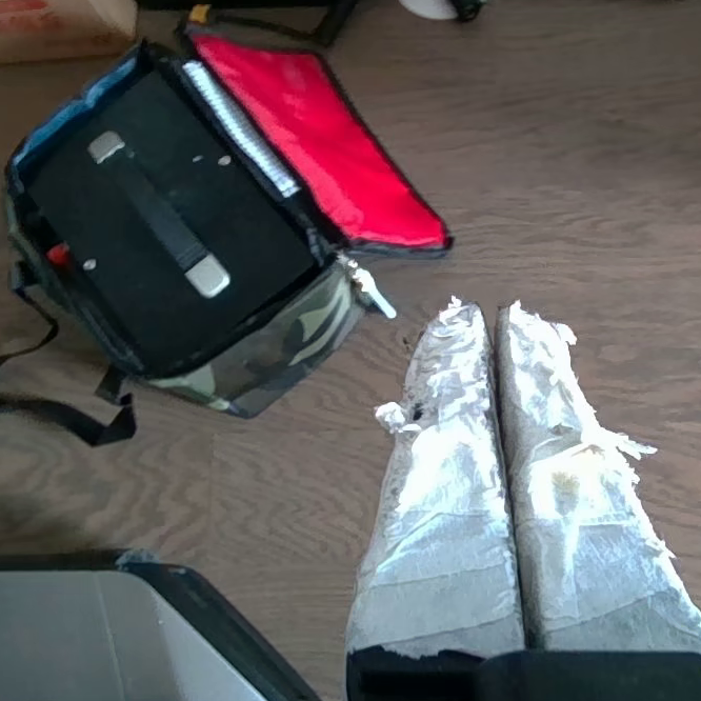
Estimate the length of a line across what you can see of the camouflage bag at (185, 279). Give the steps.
Physical size: about 33.1 cm
Edge pixels: (59, 110), (275, 399)
Size in pixels = sqrt((275 - 59)^2 + (399 - 110)^2) = 361 px
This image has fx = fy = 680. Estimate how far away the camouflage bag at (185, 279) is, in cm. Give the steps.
Depth = focal length * physical size / size in pixels = 680 * 33.1 / 361 = 62.3 cm
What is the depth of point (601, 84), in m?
0.744
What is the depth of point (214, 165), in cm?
59.4
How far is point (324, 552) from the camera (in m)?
0.650
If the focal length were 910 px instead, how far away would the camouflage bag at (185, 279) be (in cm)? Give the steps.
Depth = focal length * physical size / size in pixels = 910 * 33.1 / 361 = 83.4 cm
